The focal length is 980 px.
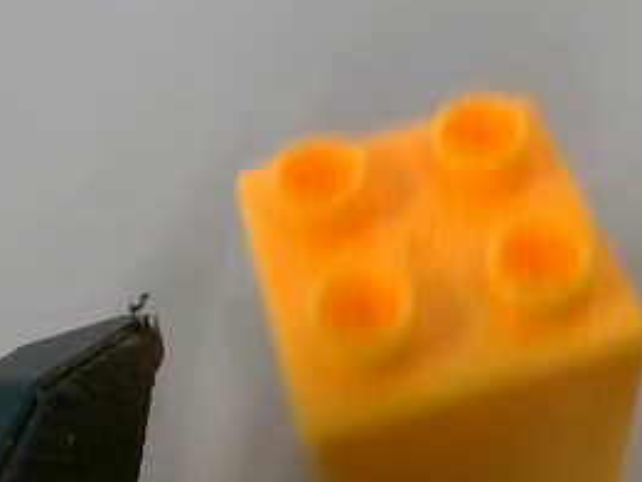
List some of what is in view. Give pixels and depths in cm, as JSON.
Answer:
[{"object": "orange-yellow cube", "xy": [443, 330], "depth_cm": 8.9}]

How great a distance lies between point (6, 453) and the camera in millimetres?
69

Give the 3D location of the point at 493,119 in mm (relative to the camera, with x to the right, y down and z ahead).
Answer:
(19, -13, 104)

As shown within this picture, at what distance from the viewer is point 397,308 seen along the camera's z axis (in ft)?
0.29

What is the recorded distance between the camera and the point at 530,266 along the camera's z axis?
0.299 ft

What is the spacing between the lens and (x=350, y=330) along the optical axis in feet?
0.29

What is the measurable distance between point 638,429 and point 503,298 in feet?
0.14

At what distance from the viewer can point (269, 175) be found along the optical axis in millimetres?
105

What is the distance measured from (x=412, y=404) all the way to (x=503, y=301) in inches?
0.49

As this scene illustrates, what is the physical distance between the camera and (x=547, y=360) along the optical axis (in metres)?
0.09

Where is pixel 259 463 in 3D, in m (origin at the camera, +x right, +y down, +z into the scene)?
(-0.007, 0.027, 0.119)

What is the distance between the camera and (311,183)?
105 mm

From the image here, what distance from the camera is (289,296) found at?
3.75 inches
